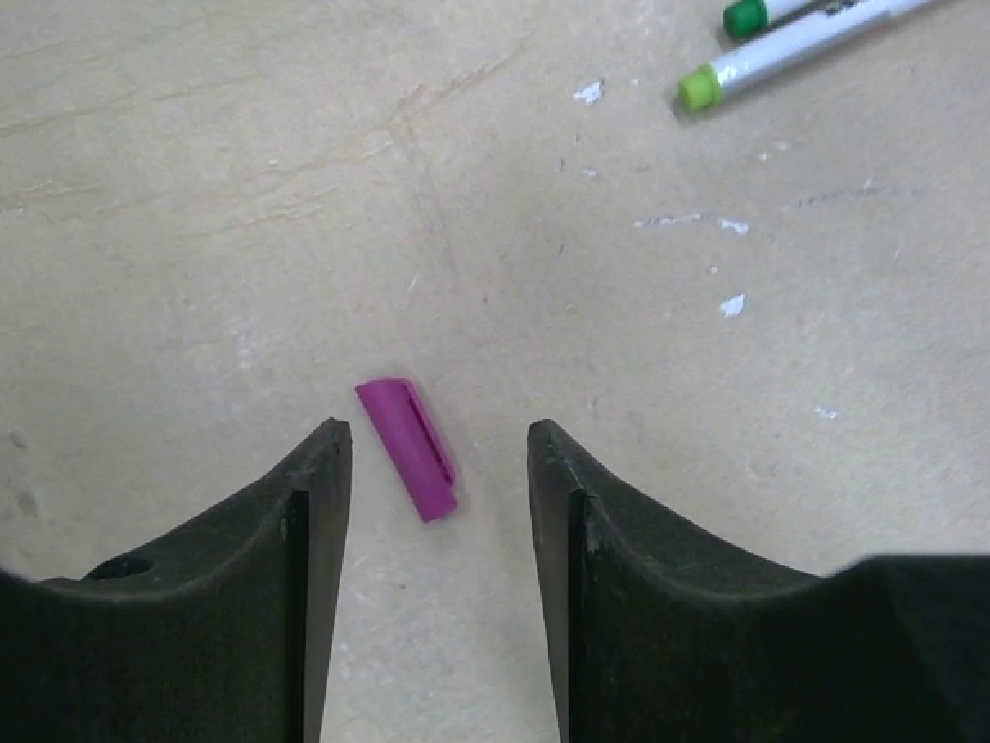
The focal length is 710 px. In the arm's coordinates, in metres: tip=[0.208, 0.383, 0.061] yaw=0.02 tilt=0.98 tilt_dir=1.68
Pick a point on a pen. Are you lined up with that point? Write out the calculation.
Pen: at (766, 63)
Where the gripper would land if it went straight down: (464, 429)
Error right in the picture ≈ 0.082 m
Error up in the picture ≈ 0.094 m
Picture right, in the arm's axes = (cos(yaw), sin(yaw)) = (cos(0.02), sin(0.02)) = (1.000, 0.020)
Picture up, in the arm's axes = (-sin(yaw), cos(yaw)) = (-0.020, 1.000)
Move = error right × picture right + error up × picture up = 0.082 × (1.000, 0.020) + 0.094 × (-0.020, 1.000) = (0.080, 0.096) m
Target = tip + move = (0.208, 0.383) + (0.080, 0.096) = (0.288, 0.479) m
Distance to move = √(0.080² + 0.096²) = 0.125 m
Lined up (within 0.02 m)? 0.125 ≥ 0.02, so no
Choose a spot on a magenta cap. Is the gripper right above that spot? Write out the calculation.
Magenta cap: at (390, 400)
Where the gripper would land if it went straight down: (464, 429)
Error right in the picture ≈ -0.019 m
Error up in the picture ≈ 0.008 m
Picture right, in the arm's axes = (cos(yaw), sin(yaw)) = (cos(0.02), sin(0.02)) = (1.000, 0.020)
Picture up, in the arm's axes = (-sin(yaw), cos(yaw)) = (-0.020, 1.000)
Move = error right × picture right + error up × picture up = -0.019 × (1.000, 0.020) + 0.008 × (-0.020, 1.000) = (-0.019, 0.008) m
Target = tip + move = (0.208, 0.383) + (-0.019, 0.008) = (0.189, 0.391) m
Distance to move = √((-0.019)² + 0.008²) = 0.021 m
Lined up (within 0.02 m)? 0.021 ≥ 0.02, so no
